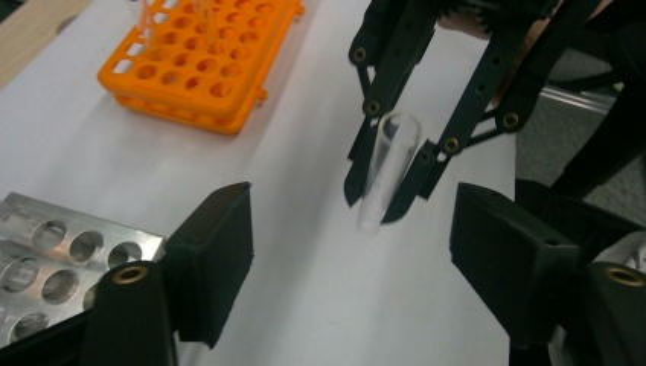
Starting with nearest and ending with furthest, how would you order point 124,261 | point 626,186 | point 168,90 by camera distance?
1. point 124,261
2. point 168,90
3. point 626,186

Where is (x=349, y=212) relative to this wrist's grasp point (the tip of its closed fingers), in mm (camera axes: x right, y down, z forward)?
(13, 18, 173)

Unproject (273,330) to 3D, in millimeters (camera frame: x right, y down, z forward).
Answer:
(-36, 107, 241)

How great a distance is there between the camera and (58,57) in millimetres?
344

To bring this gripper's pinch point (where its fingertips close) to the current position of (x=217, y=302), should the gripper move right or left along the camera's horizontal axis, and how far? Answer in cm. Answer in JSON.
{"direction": "left", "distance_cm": 3.3}

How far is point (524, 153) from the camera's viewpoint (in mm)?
1171

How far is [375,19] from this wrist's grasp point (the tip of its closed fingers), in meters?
0.08

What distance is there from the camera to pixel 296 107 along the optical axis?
13.16 inches

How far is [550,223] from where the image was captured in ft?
1.31

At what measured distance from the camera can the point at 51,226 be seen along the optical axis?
0.627ft

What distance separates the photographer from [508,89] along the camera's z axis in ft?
0.42

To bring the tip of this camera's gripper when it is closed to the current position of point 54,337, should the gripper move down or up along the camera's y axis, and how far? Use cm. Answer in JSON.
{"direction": "down", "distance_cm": 1.9}

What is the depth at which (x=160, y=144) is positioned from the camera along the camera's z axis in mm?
304

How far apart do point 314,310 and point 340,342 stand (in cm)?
2.9

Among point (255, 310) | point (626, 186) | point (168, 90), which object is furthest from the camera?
point (626, 186)

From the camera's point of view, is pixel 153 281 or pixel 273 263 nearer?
pixel 153 281

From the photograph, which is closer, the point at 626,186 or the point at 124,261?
the point at 124,261

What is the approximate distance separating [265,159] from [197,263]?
0.24m

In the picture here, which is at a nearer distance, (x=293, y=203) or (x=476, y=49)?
(x=293, y=203)

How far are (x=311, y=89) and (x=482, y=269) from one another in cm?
29.1

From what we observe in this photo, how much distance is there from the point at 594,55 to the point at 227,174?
1690 mm

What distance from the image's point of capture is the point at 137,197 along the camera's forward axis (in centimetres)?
27.9

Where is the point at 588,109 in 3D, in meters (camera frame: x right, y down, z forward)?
(1.037, -0.290, 1.281)

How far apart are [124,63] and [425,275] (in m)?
0.33

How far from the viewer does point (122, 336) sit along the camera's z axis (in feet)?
0.16

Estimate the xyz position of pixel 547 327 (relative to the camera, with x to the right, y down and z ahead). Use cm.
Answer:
(5.0, 3.2, 7.2)

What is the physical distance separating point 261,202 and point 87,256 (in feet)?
0.43
